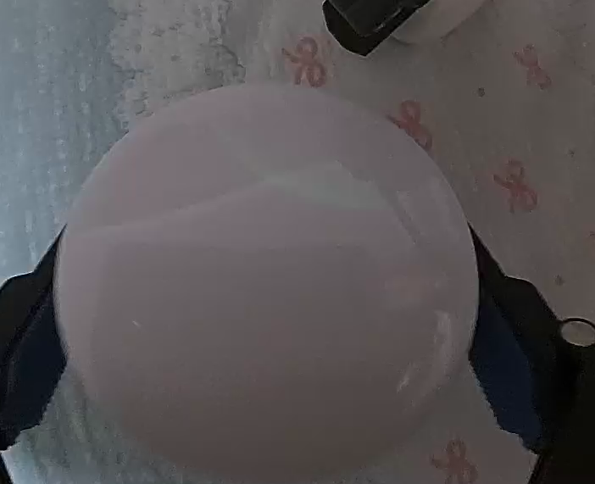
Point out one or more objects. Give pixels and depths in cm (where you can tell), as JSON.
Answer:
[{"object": "case", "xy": [449, 0]}, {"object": "white-lidded green jar", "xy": [266, 284], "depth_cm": 7.5}]

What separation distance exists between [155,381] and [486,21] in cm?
13.5

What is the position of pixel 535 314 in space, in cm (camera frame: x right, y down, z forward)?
(4.2, 1.5, 8.7)

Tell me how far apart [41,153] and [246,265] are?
0.260 feet

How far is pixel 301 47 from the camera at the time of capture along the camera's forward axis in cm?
13.5

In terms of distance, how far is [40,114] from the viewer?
12.4 centimetres

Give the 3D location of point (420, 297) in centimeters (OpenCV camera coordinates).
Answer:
(1.8, 0.9, 7.7)

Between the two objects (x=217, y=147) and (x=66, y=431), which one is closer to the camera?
(x=217, y=147)

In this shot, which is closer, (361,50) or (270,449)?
(270,449)

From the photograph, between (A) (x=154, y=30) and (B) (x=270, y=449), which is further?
(A) (x=154, y=30)

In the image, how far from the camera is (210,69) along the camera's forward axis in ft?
0.430

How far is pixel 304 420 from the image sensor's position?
0.075 meters

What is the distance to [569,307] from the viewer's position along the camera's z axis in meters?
0.129

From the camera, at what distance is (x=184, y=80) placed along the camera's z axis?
0.130 meters

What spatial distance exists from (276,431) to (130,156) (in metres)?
0.047

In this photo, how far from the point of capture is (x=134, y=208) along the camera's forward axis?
75mm

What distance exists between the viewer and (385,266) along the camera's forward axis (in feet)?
0.253

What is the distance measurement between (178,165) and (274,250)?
19mm
